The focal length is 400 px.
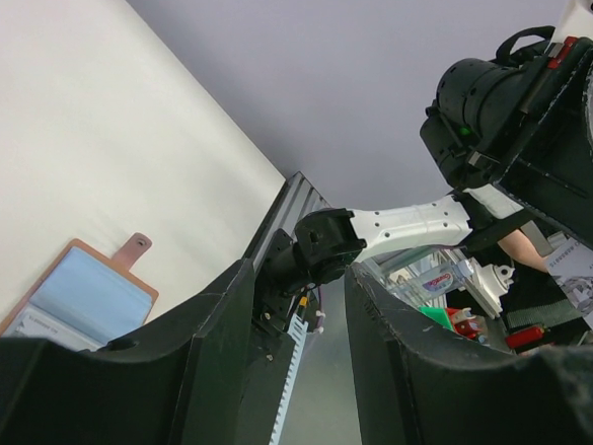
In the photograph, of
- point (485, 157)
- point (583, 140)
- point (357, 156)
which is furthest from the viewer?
point (357, 156)

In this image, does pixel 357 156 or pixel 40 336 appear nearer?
pixel 40 336

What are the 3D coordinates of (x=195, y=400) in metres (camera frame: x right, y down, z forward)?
(-0.019, 0.033, 0.073)

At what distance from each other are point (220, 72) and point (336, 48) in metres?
0.229

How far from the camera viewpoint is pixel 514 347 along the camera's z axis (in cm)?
389.9

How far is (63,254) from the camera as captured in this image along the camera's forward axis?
37.5cm

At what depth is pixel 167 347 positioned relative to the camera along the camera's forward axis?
70mm

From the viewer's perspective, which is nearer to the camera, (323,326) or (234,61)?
(323,326)

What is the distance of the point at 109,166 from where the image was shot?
47.4 cm

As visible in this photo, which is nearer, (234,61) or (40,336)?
(40,336)

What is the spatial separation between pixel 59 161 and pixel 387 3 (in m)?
0.548

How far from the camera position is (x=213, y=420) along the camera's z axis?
0.289ft

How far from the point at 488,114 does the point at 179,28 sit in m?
0.640

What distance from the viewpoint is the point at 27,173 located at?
38.9cm

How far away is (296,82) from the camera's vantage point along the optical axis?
0.749 m

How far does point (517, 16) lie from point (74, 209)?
69.0 cm

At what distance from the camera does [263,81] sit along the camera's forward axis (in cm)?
76.1

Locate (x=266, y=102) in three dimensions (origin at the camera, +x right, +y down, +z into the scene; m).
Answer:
(-0.060, -0.237, 0.782)

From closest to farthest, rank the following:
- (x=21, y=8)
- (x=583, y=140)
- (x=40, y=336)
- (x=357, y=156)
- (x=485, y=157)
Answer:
(x=583, y=140), (x=485, y=157), (x=40, y=336), (x=21, y=8), (x=357, y=156)

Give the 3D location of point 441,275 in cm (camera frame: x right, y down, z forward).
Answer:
(29.1, 10.6, 79.6)

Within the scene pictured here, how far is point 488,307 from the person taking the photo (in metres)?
1.345

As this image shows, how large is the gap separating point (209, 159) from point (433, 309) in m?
0.526

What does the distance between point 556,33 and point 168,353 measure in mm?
305
